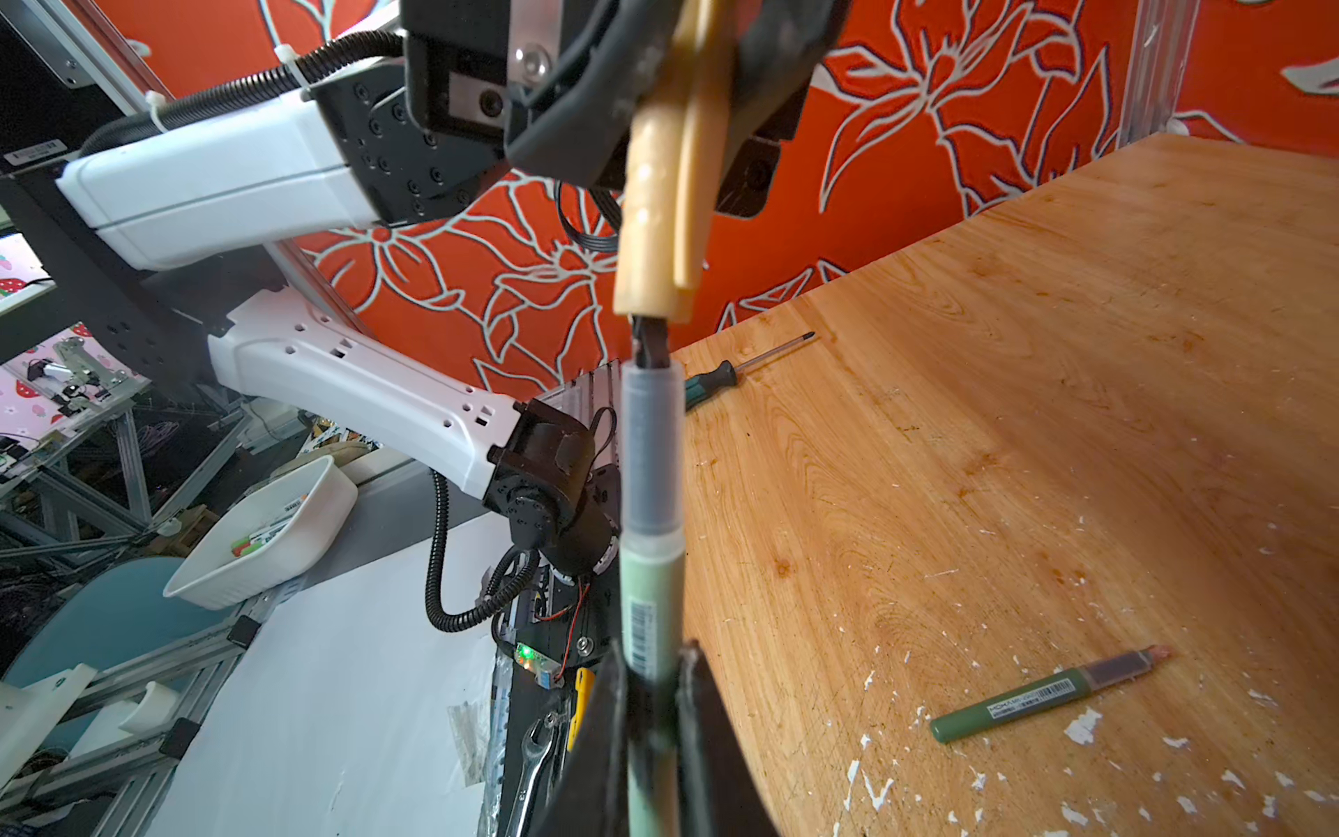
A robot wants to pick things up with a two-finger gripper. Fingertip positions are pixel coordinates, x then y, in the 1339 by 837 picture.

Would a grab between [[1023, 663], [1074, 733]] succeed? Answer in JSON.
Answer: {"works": true}

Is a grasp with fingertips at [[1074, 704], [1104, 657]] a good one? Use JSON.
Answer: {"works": false, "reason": "too_narrow"}

